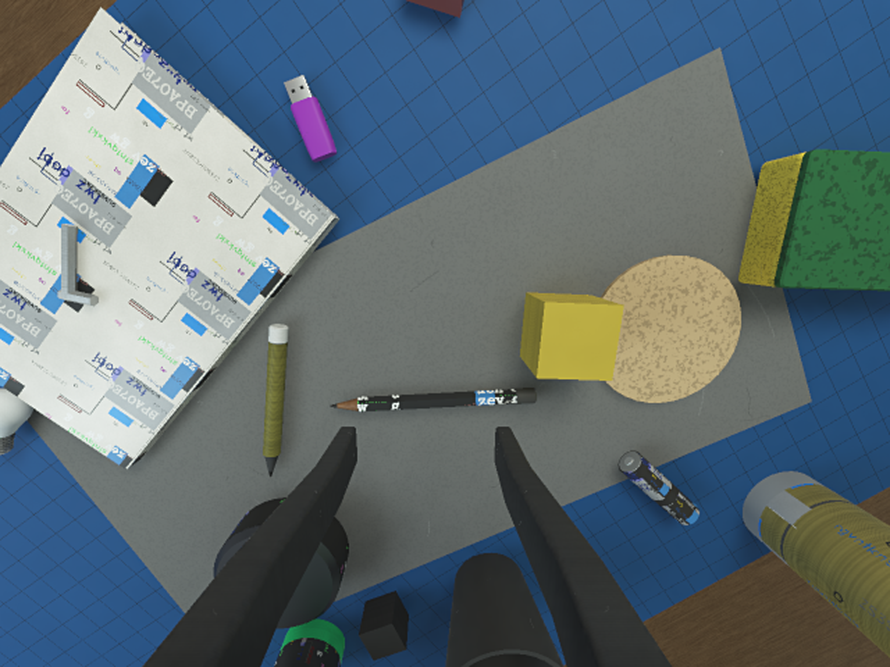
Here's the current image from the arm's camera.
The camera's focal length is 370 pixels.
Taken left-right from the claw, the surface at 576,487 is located 10.8 centimeters to the right.
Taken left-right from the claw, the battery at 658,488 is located 15.8 centimeters to the right.
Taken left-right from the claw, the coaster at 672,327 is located 16.1 centimeters to the right.
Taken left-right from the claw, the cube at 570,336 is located 7.9 centimeters to the right.
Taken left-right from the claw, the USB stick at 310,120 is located 6.6 centimeters to the left.
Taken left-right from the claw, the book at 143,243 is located 16.6 centimeters to the left.
